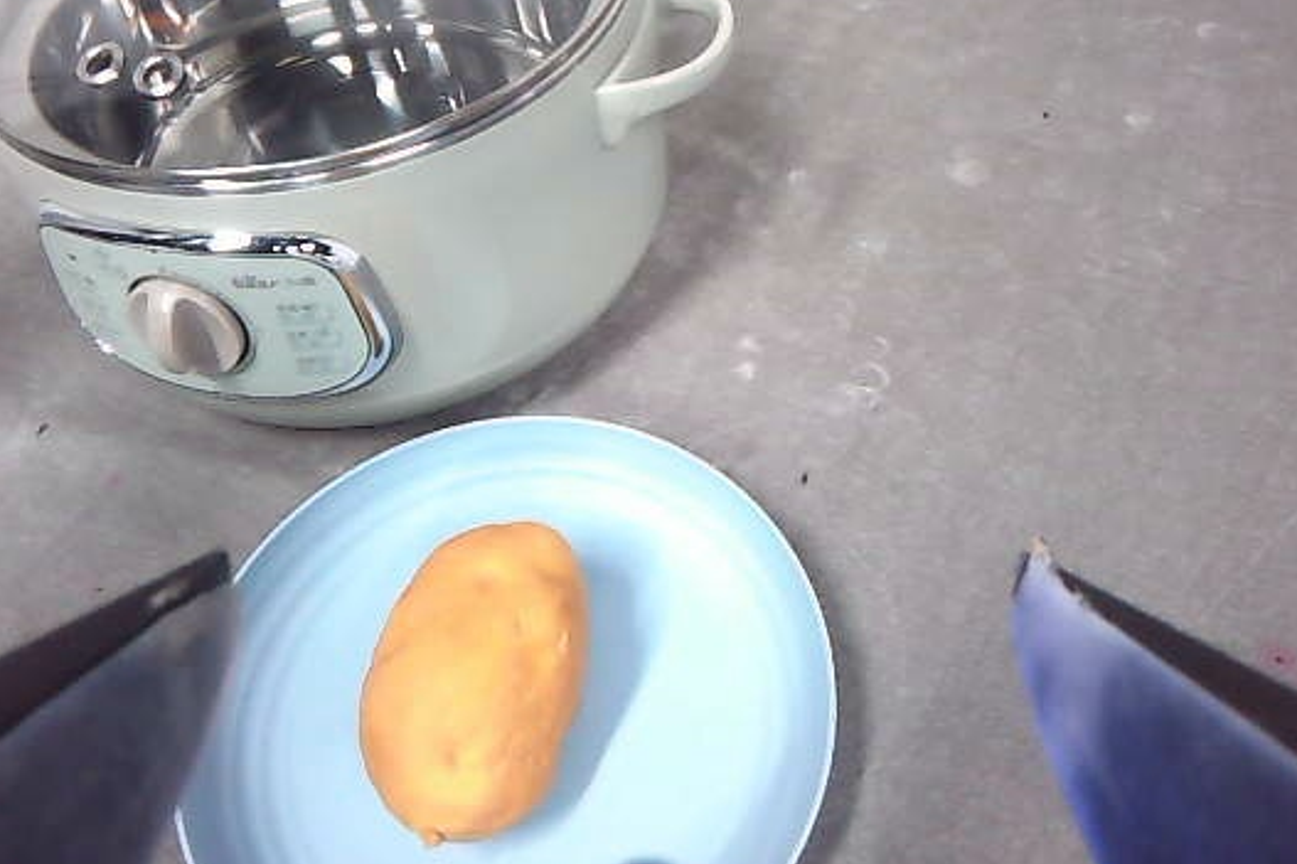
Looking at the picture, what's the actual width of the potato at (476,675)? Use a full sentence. The potato at (476,675) measures 6.0 centimetres across.
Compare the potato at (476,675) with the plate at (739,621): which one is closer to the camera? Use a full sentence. Of the potato at (476,675) and the plate at (739,621), the one in front from the camera's view is the potato.
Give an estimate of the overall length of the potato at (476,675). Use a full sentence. A ruler laid along the potato at (476,675) would read about 9.4 centimetres.
